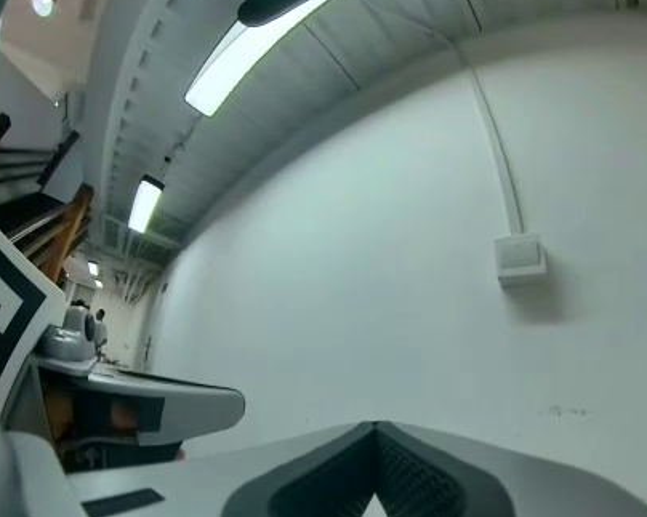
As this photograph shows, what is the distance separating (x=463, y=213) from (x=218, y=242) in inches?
64.41

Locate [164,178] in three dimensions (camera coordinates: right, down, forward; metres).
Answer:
(-1.529, -0.791, 2.199)

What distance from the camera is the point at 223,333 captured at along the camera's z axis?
3.645 feet

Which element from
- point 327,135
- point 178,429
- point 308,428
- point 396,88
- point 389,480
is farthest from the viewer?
point 327,135

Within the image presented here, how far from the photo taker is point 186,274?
2.169 meters

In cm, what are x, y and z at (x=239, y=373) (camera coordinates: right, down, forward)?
(-34.3, 43.6, 87.7)

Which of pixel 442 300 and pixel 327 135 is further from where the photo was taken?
pixel 327 135

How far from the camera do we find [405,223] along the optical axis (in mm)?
596

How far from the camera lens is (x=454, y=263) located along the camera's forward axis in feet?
1.492

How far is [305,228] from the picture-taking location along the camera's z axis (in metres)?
0.936

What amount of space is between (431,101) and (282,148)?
108.9cm

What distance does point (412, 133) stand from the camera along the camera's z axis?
740mm

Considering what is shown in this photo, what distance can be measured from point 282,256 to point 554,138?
0.937 m

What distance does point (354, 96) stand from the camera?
48.11 inches

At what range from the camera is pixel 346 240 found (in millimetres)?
729

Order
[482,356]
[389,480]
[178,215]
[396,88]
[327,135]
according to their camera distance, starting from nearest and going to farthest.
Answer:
[389,480], [482,356], [396,88], [327,135], [178,215]

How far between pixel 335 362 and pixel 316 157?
94.9cm

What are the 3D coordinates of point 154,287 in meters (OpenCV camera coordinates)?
(-2.440, 0.331, 3.250)

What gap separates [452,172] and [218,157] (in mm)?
1894

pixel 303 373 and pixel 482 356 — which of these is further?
pixel 303 373

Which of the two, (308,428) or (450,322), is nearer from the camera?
(450,322)

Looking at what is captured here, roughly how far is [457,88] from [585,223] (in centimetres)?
66.3

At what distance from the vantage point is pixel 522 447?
8.68 inches
